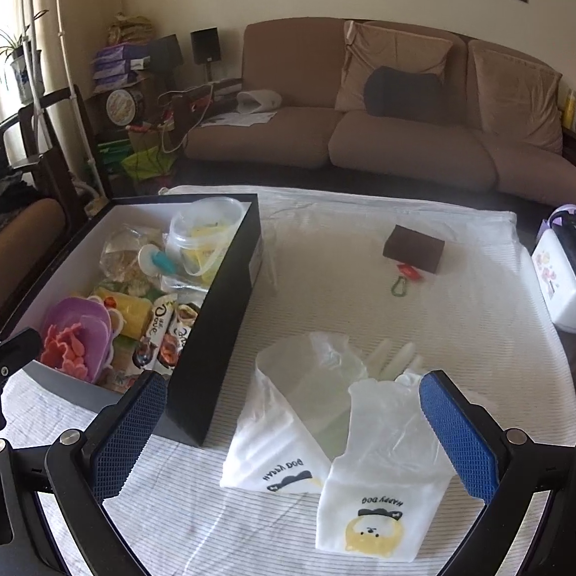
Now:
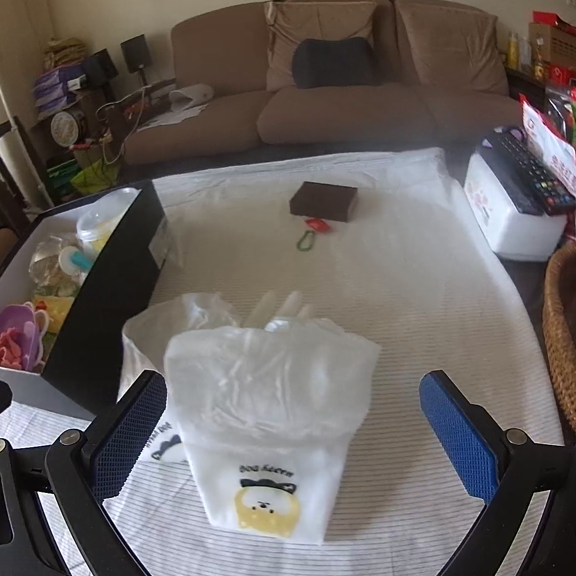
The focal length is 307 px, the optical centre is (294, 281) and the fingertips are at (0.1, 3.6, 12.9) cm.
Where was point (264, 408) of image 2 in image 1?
[417, 453]
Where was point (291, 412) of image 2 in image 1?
[436, 456]
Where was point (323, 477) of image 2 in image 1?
[426, 506]
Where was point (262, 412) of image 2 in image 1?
[414, 456]
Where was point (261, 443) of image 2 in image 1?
[395, 480]
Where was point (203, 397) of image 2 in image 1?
[368, 443]
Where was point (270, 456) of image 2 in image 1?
[392, 490]
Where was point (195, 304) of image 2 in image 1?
[329, 345]
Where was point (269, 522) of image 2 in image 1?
[374, 544]
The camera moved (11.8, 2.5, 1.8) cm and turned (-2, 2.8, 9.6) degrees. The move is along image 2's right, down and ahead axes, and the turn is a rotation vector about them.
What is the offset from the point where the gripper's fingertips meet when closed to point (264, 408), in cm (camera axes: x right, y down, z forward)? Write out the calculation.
Same point in image 1: (417, 453)
Lens distortion: too large to triangulate
Depth: about 17.7 cm
Right of the camera: about -1.8 cm
Down from the camera: about 7.9 cm
Offset = (right, down, depth) - fingertips = (-1.8, 7.9, 17.7) - (0.1, 3.6, 12.9) = (-1.9, 4.3, 4.8) cm
Between the fingers? no
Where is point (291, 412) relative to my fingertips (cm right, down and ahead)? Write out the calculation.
Same point in image 1: (436, 456)
Lens distortion: too large to triangulate
Depth: about 17.6 cm
Right of the camera: about -0.2 cm
Down from the camera: about 8.1 cm
Offset = (right, down, depth) - fingertips = (-0.2, 8.1, 17.6) - (0.1, 3.6, 12.9) = (-0.3, 4.5, 4.7) cm
Between the fingers? no
